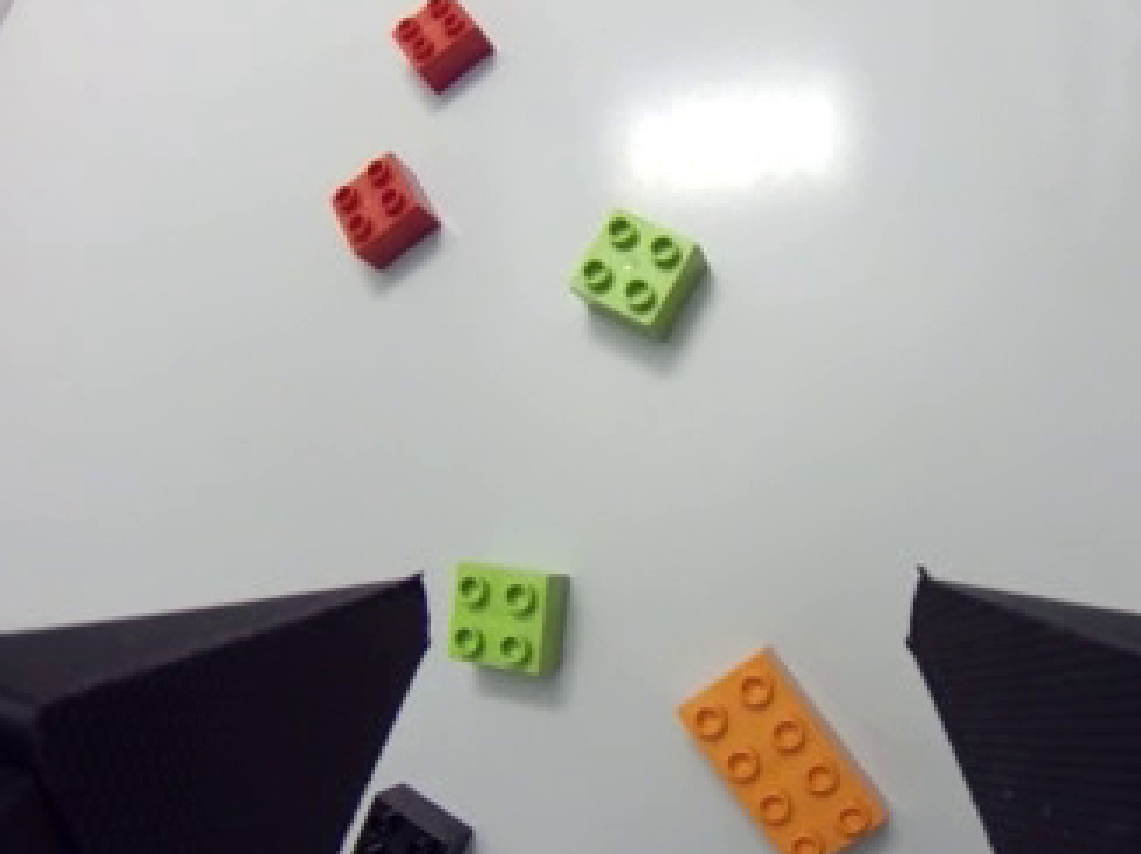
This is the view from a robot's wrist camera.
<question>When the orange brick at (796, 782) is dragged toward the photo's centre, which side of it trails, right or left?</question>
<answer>Right.</answer>
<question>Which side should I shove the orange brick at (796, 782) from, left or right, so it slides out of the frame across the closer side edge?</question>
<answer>Left.</answer>
